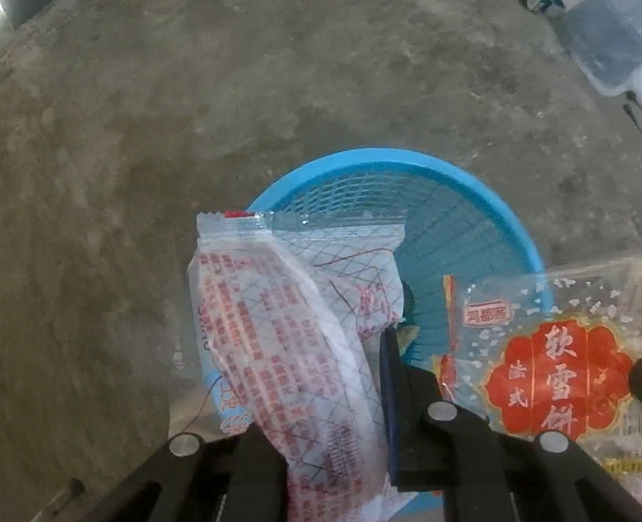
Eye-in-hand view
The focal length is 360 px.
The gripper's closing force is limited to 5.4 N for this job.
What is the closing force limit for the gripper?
5.4 N
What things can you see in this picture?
A blue basket, printed plastic packaging, black gripper jaws and a concrete floor are in view.
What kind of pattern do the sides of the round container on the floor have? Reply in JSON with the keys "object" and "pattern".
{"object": "round container", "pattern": "mesh"}
Compared with the point located at x=291, y=331, is the point at x=183, y=443 closer to the camera? (yes/no)
yes
how far away is the point at x=498, y=38 from the camera in this shot
about 0.605 meters
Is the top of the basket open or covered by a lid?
Open, no lid
